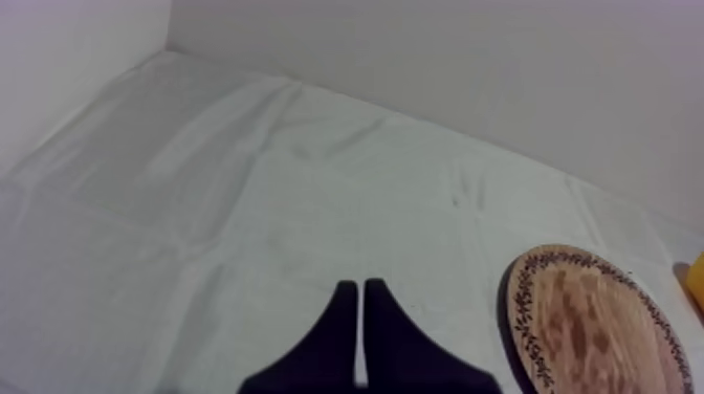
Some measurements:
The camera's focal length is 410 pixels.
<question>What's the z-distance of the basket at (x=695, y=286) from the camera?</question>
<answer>0.483 m</answer>
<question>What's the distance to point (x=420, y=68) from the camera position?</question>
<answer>0.621 m</answer>
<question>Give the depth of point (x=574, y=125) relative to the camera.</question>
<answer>0.624 m</answer>
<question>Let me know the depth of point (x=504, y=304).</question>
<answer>0.373 m</answer>
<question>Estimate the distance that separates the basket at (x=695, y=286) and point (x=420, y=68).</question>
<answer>0.599 m</answer>
